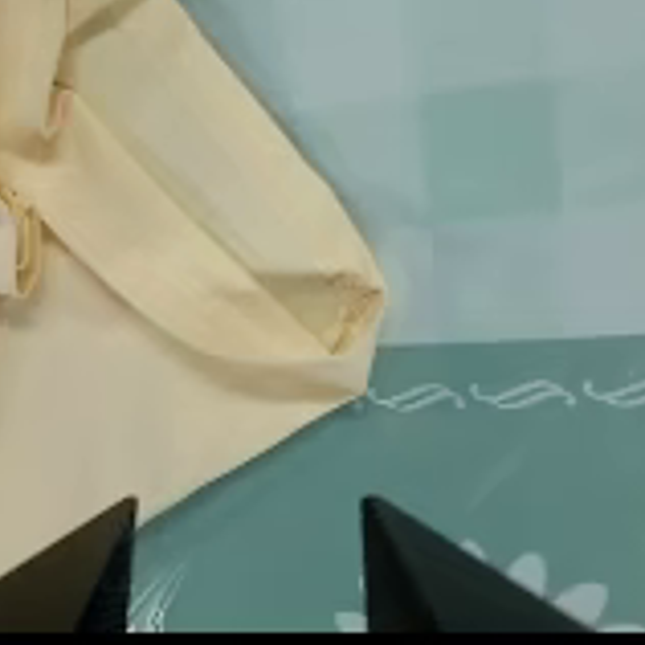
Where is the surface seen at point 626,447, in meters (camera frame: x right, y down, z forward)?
(0.095, 0.039, 0.304)

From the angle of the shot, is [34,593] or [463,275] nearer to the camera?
[34,593]

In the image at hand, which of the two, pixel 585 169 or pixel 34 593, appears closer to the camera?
pixel 34 593

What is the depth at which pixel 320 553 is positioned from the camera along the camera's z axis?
0.346 metres

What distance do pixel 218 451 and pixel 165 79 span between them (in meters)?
0.134

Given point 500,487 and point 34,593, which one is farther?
point 500,487

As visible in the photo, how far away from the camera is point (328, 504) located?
0.339 metres

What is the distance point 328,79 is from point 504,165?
61mm

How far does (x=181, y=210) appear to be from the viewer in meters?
0.322

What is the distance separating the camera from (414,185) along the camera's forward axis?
11.79 inches

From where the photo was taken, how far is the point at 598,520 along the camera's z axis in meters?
0.313

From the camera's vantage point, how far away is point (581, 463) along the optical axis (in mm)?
310

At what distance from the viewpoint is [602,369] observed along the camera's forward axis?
0.984 feet

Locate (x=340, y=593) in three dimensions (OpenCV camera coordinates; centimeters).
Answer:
(0.7, 10.1, 34.8)

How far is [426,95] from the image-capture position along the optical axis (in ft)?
0.955

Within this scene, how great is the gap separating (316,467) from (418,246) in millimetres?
89

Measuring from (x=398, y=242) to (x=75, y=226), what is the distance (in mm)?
118

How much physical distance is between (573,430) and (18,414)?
21.1cm

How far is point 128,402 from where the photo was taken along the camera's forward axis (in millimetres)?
351

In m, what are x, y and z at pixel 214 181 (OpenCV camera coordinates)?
(-0.037, -0.048, 0.316)

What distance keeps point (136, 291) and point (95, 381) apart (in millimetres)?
43
